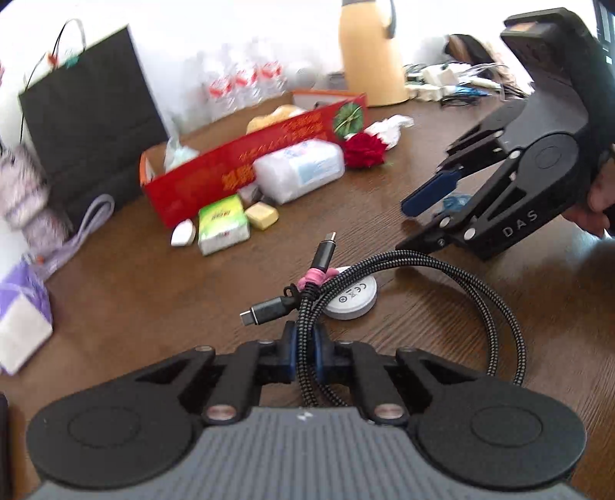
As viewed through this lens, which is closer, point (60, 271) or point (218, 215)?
point (218, 215)

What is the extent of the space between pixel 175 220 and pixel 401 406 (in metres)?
0.325

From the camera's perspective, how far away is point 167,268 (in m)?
0.268

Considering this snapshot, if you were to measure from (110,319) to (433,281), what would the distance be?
0.284m

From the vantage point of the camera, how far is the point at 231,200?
29.8 cm

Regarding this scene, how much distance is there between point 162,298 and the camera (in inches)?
9.24

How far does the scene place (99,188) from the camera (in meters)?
0.420

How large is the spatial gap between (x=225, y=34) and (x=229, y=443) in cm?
71.8

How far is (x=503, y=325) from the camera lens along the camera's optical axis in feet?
0.464

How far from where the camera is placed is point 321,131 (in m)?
0.363

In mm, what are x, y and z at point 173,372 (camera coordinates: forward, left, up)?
(78, 42, -36)

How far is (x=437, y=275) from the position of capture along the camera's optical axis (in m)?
0.187

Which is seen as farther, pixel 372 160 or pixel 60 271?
pixel 60 271

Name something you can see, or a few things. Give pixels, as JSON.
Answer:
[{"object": "braided black cable", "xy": [422, 261]}]

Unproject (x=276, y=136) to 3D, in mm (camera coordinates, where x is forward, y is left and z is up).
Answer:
(334, 36, 151)

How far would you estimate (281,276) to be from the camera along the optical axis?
0.222 metres

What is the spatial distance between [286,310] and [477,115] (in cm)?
53.8

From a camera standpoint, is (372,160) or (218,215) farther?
(372,160)
